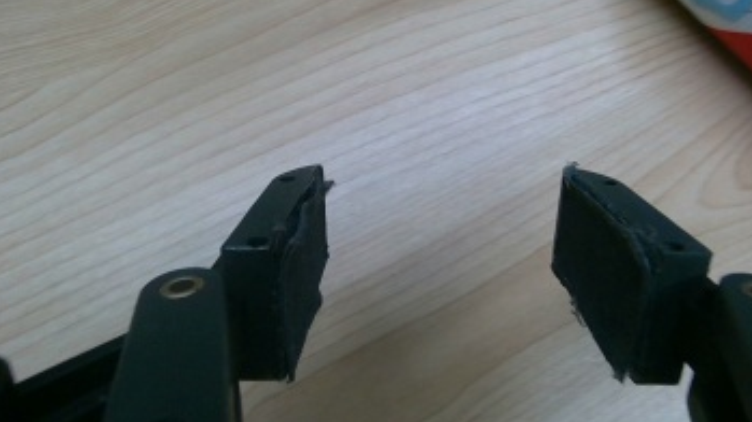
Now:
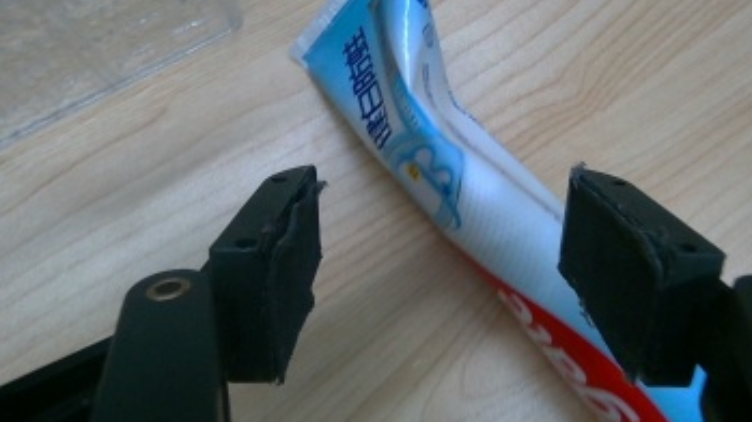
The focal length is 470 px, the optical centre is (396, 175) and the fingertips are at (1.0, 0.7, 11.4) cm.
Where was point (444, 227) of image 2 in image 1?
[738, 18]
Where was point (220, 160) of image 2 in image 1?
out of view
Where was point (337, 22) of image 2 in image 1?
out of view
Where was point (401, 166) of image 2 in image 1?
out of view
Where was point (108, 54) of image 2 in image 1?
out of view
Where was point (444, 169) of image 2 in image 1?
out of view
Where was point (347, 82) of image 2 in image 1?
out of view
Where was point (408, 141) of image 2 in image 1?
out of view
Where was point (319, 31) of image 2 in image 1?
out of view
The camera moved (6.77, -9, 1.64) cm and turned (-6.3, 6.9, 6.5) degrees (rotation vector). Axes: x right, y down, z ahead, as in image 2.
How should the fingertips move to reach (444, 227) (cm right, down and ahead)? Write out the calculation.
In image 1: (738, 18)
Lens distortion: small
Without the rotation = (738, 18) rotated by (6.3, -6.9, -6.5) degrees = (650, -62)
Disparity in y = -62 - 227 = -289 px
Pixels from centre = -62 - 175 = -237 px
Depth = (focal length * move down - pixels from centre * move ahead) / disparity = (470 * (-9) - (-237) * 1.64) / (-289) = (-4230 - (-388.68)) / (-289) = -3841.32 / (-289) = 13.3 cm
Right of the camera = (x - centre x) * depth / focal length = (444 - 396) * 13.3 / 470 = 1.4 cm
Down from the camera = (y - centre y) * depth / focal length = (227 - 175) * 13.3 / 470 = 1.5 cm
From the fingertips = (right, down, depth) - fingertips = (1.4, 1.5, 13.3) - (1.0, 0.7, 11.4) = (0.4, 0.8, 1.9) cm
Between the fingers? no
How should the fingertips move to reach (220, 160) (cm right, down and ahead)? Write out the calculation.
In image 1: out of view, so can't triangulate
Estimated depth ≈ 15.4 cm
Right of the camera = (x - centre x) * depth / focal length = (220 - 396) * 15.4 / 470 = -5.8 cm
Down from the camera = (y - centre y) * depth / focal length = (160 - 175) * 15.4 / 470 = -0.5 cm
From the fingertips = (right, down, depth) - fingertips = (-5.8, -0.5, 15.4) - (1.0, 0.7, 11.4) = (-6.8, -1.2, 4.0) cm
Between the fingers? no
